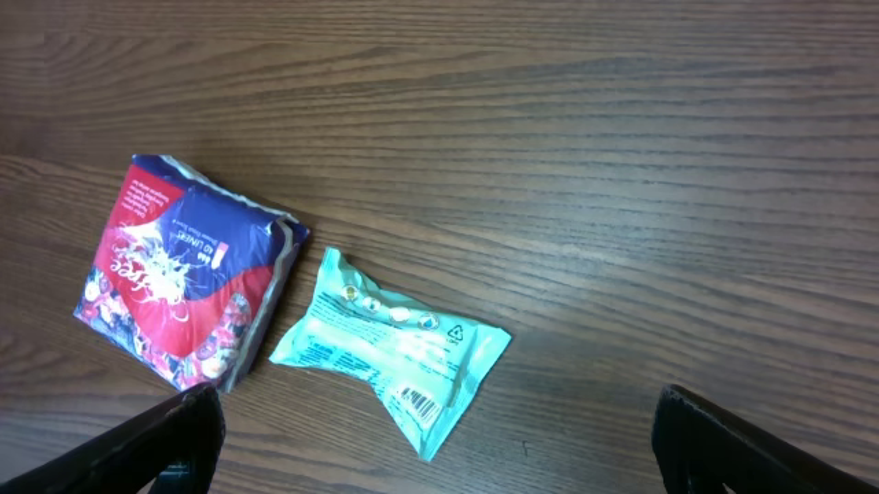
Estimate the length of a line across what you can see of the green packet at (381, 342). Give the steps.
Physical size: about 11.8 cm
Opposite edges: (312, 299), (471, 400)
Size in the image = sqrt((471 - 312)^2 + (400 - 299)^2) = 188 px
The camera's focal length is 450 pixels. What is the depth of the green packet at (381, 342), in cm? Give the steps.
Depth = focal length * physical size / size in the image = 450 * 11.8 / 188 = 28.2 cm
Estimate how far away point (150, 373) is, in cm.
34.9
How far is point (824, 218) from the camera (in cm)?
23.2
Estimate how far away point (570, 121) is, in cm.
27.5
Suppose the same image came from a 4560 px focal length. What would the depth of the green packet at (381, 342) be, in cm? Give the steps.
Depth = focal length * physical size / size in the image = 4560 * 11.8 / 188 = 286.2 cm
